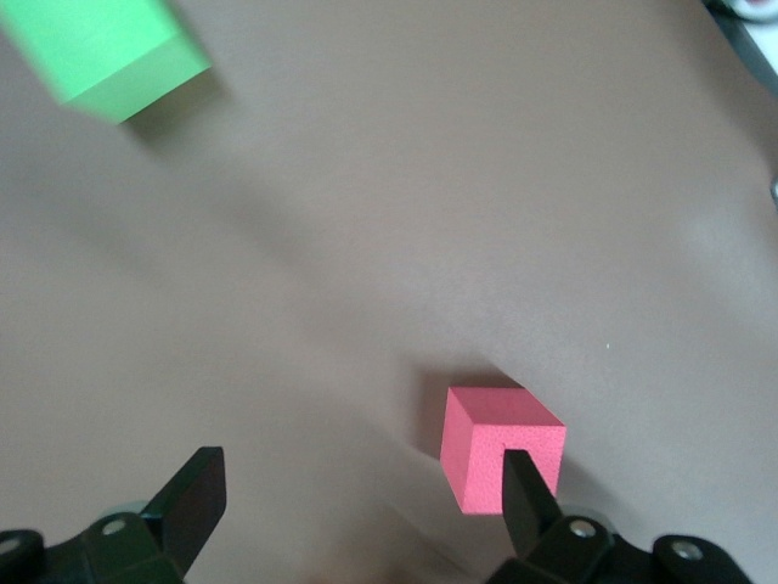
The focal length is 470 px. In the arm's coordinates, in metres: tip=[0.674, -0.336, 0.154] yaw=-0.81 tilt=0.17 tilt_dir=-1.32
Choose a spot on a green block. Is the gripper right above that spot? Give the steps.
Green block: pixel (110, 57)
Going straight down, the gripper lands at: (341, 348)
Offset right in the image ≈ -0.104 m
Offset up in the image ≈ 0.164 m
Image right, in the arm's axes = (cos(yaw), sin(yaw)) = (cos(-0.81), sin(-0.81)) = (0.689, -0.724)
Image up, in the arm's axes = (-sin(yaw), cos(yaw)) = (0.724, 0.689)
Move = offset right × image right + offset up × image up = -0.104 × (0.689, -0.724) + 0.164 × (0.724, 0.689) = (0.047, 0.188) m
Target = tip + move = (0.674, -0.336) + (0.047, 0.188) = (0.721, -0.148) m
Distance to move = √(0.047² + 0.188²) = 0.194 m
Lined up (within 0.02 m)? 0.194 ≥ 0.02, so no
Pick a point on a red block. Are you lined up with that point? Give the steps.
Red block: pixel (490, 420)
Going straight down, the gripper lands at: (341, 348)
Offset right in the image ≈ 0.086 m
Offset up in the image ≈ -0.035 m
Image right, in the arm's axes = (cos(yaw), sin(yaw)) = (cos(-0.81), sin(-0.81)) = (0.689, -0.724)
Image up, in the arm's axes = (-sin(yaw), cos(yaw)) = (0.724, 0.689)
Move = offset right × image right + offset up × image up = 0.086 × (0.689, -0.724) + (-0.035) × (0.724, 0.689) = (0.034, -0.086) m
Target = tip + move = (0.674, -0.336) + (0.034, -0.086) = (0.708, -0.422) m
Distance to move = √(0.034² + (-0.086)²) = 0.092 m
Lined up (within 0.02 m)? 0.092 ≥ 0.02, so no
